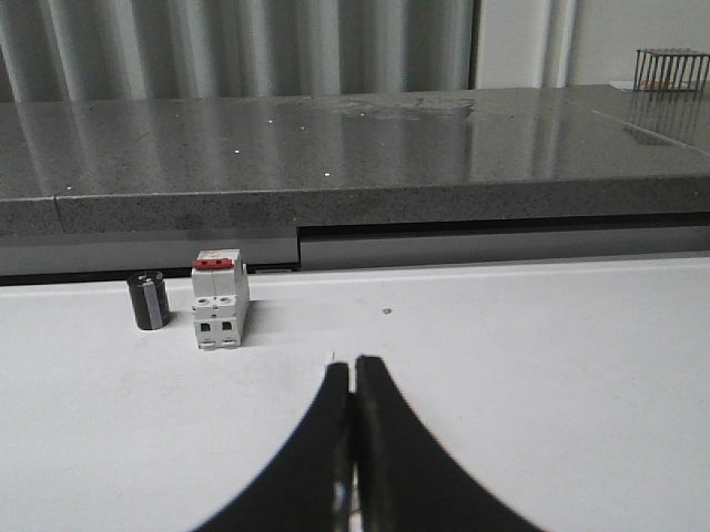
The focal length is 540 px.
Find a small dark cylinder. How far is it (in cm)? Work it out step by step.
Position in the image: (146, 285)
Edge pixels: (143, 272), (156, 328)
Size in the image = √((156 - 143)² + (328 - 272)²) = 57 px
Actual size ≈ 5.1 cm
Distance from the camera = focal length · actual size / size in the image = 540 · 5.1 / 57 = 48.3 cm
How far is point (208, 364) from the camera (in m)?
0.442
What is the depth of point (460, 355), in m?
0.445
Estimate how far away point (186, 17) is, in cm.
105.6
